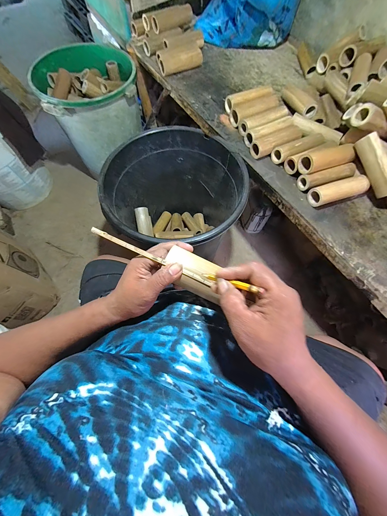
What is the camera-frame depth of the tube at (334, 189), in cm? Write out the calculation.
Edges: (307, 199), (369, 182)
Real span parallel to the image plane ≈ 19.8 cm
Span in pixels = √((369 - 307)² + (199 - 182)²) = 64 px
Focal length ≈ 200 px
Depth = focal length × real span / span in pixels = 200 × 19.8 / 64 = 61.9 cm
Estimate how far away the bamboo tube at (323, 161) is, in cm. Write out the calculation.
Edges: (297, 166), (354, 150)
Real span parallel to the image plane ≈ 17.9 cm
Span in pixels = √((354 - 297)² + (166 - 150)²) = 59 px
Depth = focal length × real span / span in pixels = 200 × 17.9 / 59 = 60.7 cm
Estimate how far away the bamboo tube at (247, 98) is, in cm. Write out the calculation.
Edges: (224, 109), (271, 87)
Real span parallel to the image plane ≈ 19.9 cm
Span in pixels = √((271 - 224)² + (109 - 87)²) = 52 px
Depth = focal length × real span / span in pixels = 200 × 19.9 / 52 = 76.5 cm
